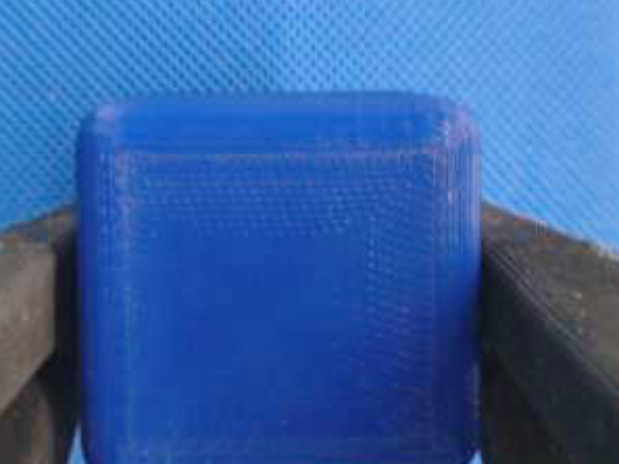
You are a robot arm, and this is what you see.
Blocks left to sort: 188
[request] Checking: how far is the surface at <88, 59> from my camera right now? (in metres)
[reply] around 0.180 m
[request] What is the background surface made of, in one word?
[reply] Fabric
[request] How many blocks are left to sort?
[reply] There are 188 blocks left to sort.
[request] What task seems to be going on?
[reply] Gripping or picking up an object
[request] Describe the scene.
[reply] A blue, square-faced block with rounded edges fills much of the view, with fine lines and dots on its face. Dark gripper fingers are on its left and right sides. Behind it is a lighter blue textured material.
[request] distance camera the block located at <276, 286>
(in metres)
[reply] around 0.128 m
